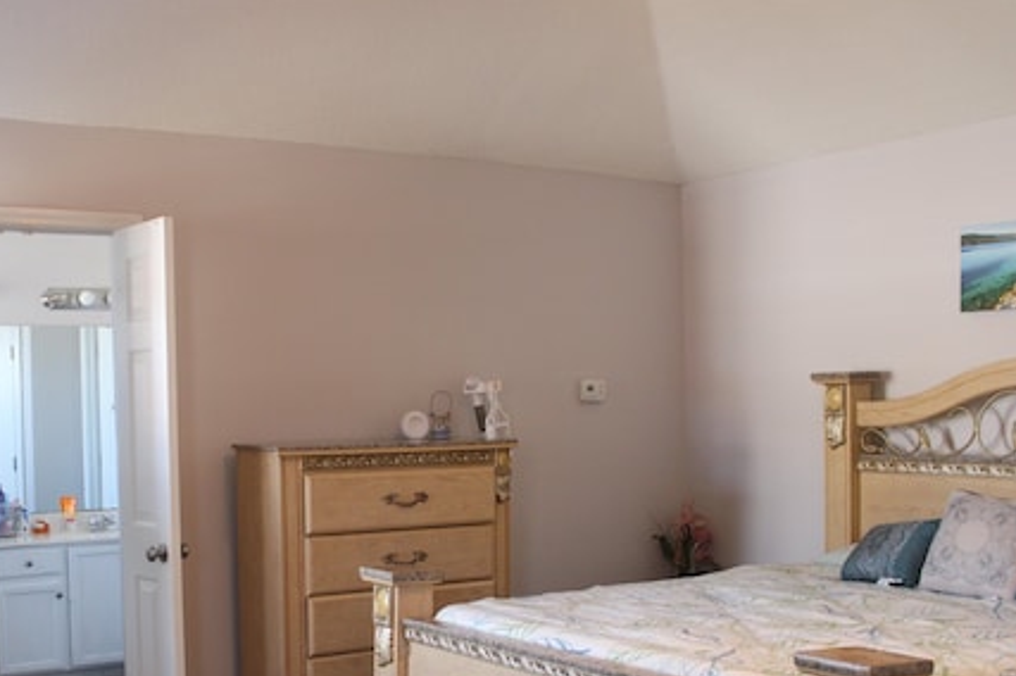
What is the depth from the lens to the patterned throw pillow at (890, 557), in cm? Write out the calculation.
Edges: (841, 579), (939, 521)
Real size parallel to the image plane ≈ 36.6 cm
Size in pixels = √((939 − 841)² + (579 − 521)²) = 114 px
Focal length ≈ 1300 px
Depth = focal length × real size ÷ size in pixels = 1300 × 36.6 ÷ 114 = 417.4 cm
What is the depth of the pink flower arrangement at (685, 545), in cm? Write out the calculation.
Edges: (681, 507), (713, 571)
Real size parallel to the image plane ≈ 30.5 cm
Size in pixels = √((713 − 681)² + (571 − 507)²) = 72 px
Depth = focal length × real size ÷ size in pixels = 1300 × 30.5 ÷ 72 = 550.7 cm
